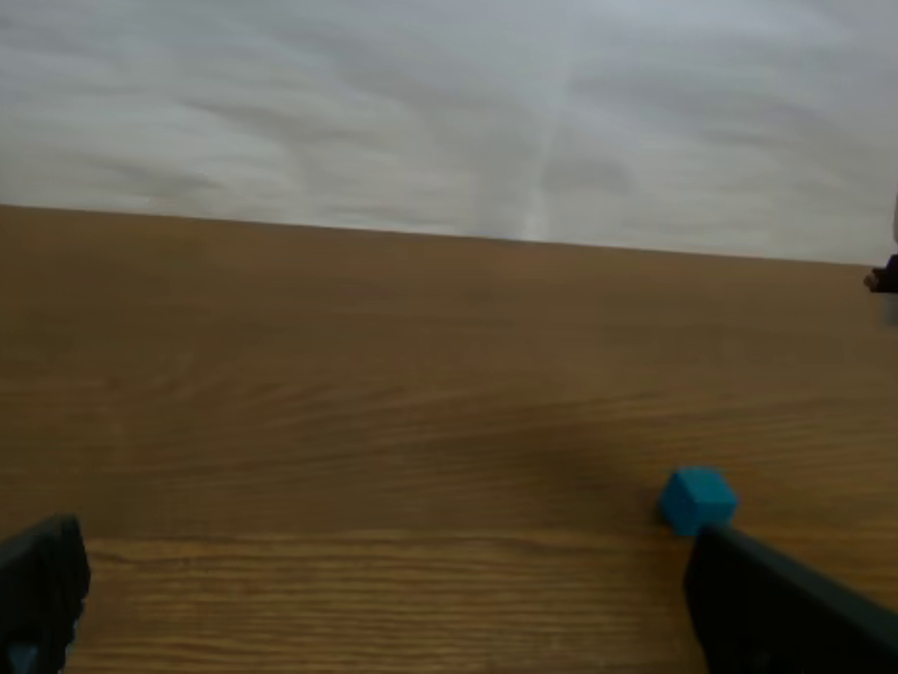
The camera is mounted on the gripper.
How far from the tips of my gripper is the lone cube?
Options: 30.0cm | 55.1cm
30.0cm
